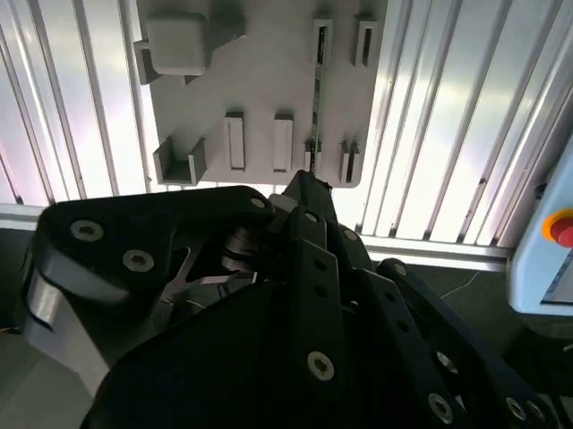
Q: From the ram at x=315, y=88, how far is the plate at x=259, y=81 in mm?
A: 52 mm.
Q: Between pixel x=500, y=402 and the ram at x=315, y=88, what's closest to the camera?
A: Pixel x=500, y=402.
Q: Can you estimate how far pixel x=71, y=235 is from pixel x=457, y=42 in mm?
A: 339 mm.
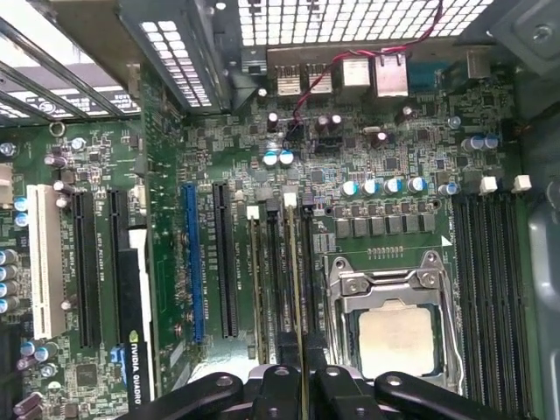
Q: From pixel x=486, y=88, how far is the square silver processor at x=398, y=336 in mm?
A: 163 mm.
Q: Between the square silver processor at x=398, y=336 and pixel x=143, y=80, what's closest to the camera?
A: Pixel x=143, y=80.
Q: Can you estimate how far pixel x=227, y=329 is from pixel x=518, y=182 in mm?
A: 186 mm.
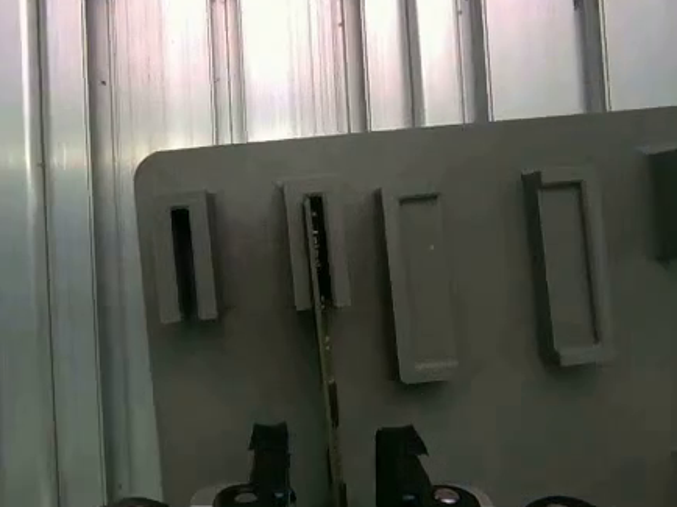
Q: From the grey holder plate at x=485, y=454, how far is pixel x=50, y=451 in mm?
A: 135 mm.
Q: Between the grey holder plate at x=485, y=454 and pixel x=191, y=197, what's closest to the camera?
A: Pixel x=191, y=197.
Q: Can you estimate how far pixel x=192, y=281 is from pixel x=94, y=259 in mm?
A: 43 mm.
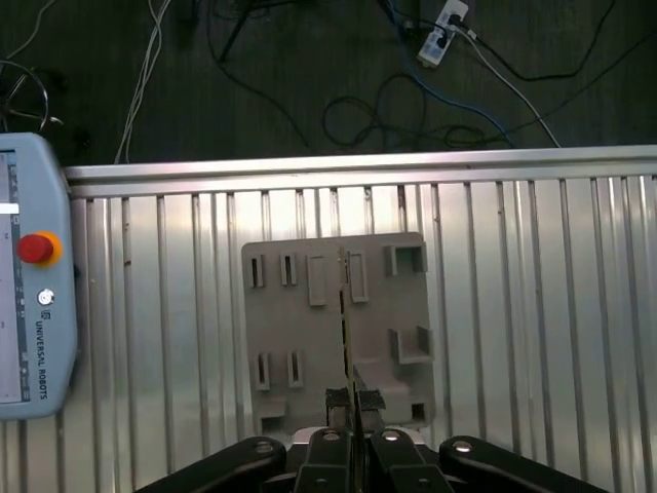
Q: From pixel x=313, y=243, how far is the white power strip at x=440, y=25 in mm?
A: 1218 mm.
Q: Between the white power strip at x=440, y=25 and the pale blue teach pendant at x=31, y=298, what's closest to the camera?
A: The pale blue teach pendant.
Q: Can you estimate how far the pale blue teach pendant at x=31, y=298 is from pixel x=130, y=282 in mm?
A: 95 mm.
